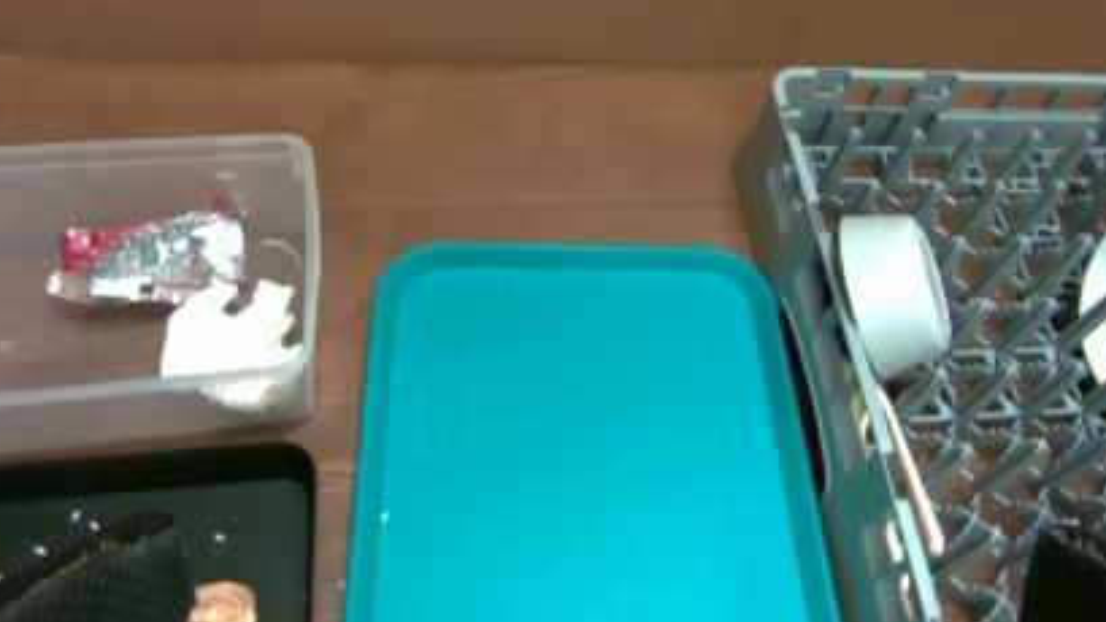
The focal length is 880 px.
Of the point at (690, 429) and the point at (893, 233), the point at (893, 233) is higher.
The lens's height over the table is 576 mm.
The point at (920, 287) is 127 mm above the table.
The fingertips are 479 mm off the table.
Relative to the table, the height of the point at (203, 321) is 48 mm.
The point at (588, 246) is 19 mm above the table.
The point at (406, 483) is 0 mm above the table.
